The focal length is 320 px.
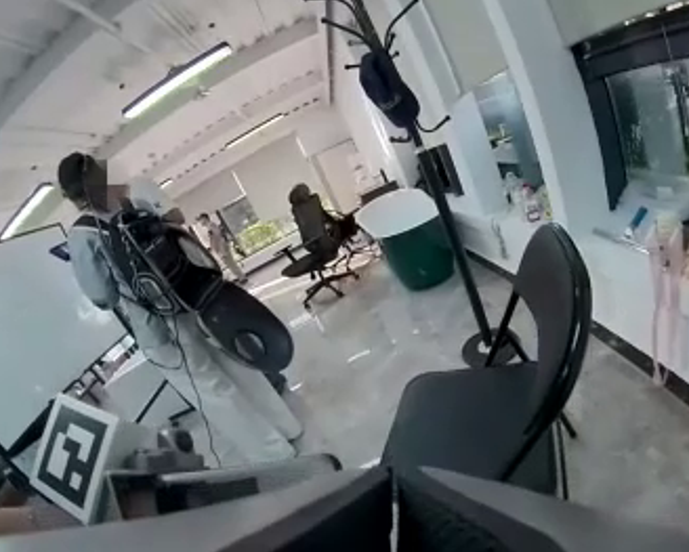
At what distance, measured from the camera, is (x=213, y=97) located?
13.070 ft

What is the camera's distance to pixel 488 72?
1.34 meters

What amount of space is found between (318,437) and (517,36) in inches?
73.73

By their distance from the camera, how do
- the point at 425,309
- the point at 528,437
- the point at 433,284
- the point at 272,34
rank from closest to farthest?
the point at 528,437
the point at 425,309
the point at 433,284
the point at 272,34

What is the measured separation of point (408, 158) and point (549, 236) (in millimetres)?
3326

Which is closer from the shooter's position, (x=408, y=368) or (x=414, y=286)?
(x=408, y=368)

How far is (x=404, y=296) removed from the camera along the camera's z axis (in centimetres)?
246.9

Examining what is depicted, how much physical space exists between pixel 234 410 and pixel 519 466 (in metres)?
1.19

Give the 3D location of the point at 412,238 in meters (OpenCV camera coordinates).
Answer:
(0.492, -0.282, 2.277)

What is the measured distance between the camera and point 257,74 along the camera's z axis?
398.0 cm

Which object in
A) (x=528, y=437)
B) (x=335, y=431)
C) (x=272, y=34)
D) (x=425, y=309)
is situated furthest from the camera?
(x=272, y=34)

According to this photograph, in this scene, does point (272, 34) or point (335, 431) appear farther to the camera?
point (272, 34)

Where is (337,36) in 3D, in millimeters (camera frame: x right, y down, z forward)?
(-168, -2810, 3367)

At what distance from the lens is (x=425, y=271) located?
2363mm

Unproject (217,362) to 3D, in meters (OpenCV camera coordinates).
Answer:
(-0.551, 0.355, 1.305)

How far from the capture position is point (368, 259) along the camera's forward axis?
3.83 metres

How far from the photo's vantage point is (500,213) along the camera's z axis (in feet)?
5.96

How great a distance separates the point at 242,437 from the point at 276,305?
2.72m

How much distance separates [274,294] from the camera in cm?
439.7

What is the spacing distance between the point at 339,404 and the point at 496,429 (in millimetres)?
1149

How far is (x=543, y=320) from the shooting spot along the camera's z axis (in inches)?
17.42

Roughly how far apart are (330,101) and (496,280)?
3.99m

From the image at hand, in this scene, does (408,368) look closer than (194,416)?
Yes
